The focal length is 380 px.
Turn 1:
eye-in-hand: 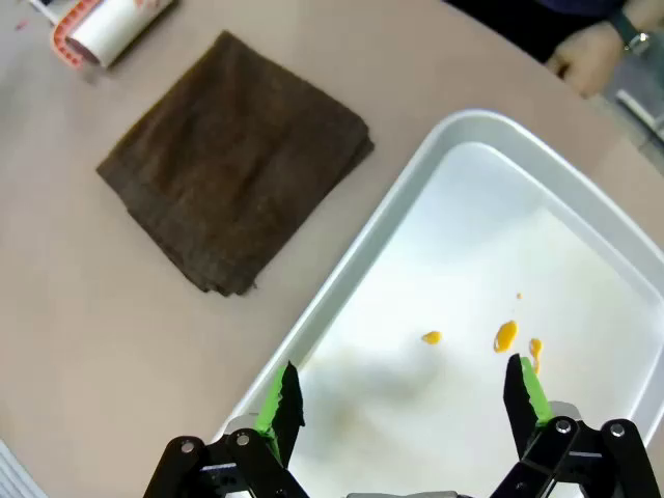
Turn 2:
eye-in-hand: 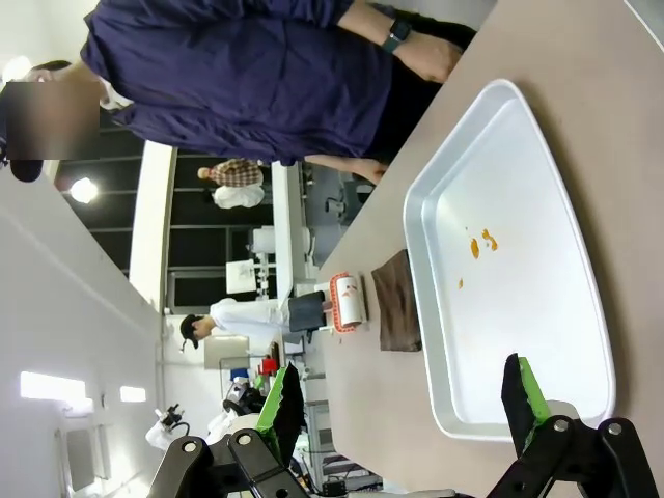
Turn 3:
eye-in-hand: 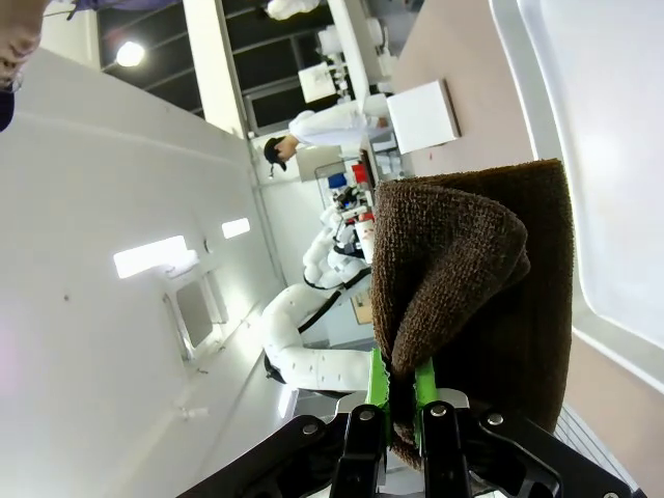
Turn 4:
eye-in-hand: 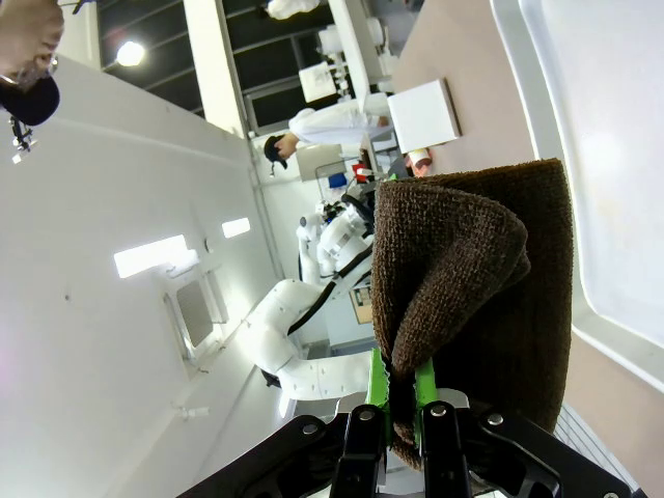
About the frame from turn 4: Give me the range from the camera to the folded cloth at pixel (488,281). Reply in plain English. Somewhere near 0.111 m.
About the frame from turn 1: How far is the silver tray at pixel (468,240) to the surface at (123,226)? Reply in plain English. Around 0.254 m.
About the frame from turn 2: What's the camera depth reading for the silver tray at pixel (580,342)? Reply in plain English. Around 0.269 m.
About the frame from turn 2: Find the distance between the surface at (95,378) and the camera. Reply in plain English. The camera is 2.873 m from the surface at (95,378).
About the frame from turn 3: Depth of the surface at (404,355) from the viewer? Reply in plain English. The depth is 0.121 m.
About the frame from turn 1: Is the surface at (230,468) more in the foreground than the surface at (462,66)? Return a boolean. True
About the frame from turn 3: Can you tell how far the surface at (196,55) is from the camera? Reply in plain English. I'd say 4.989 m.
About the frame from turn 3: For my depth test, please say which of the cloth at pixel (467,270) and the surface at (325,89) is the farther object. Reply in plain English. Farther: the surface at (325,89)
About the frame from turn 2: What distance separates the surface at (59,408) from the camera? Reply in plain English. Looks like 2.097 m.
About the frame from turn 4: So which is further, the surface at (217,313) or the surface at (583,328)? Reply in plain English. It would be the surface at (217,313).
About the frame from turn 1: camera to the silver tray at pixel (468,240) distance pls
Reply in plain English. The silver tray at pixel (468,240) sits about 0.252 m away.
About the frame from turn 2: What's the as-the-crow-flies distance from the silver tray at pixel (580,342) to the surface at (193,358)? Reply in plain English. 5.927 m or so.
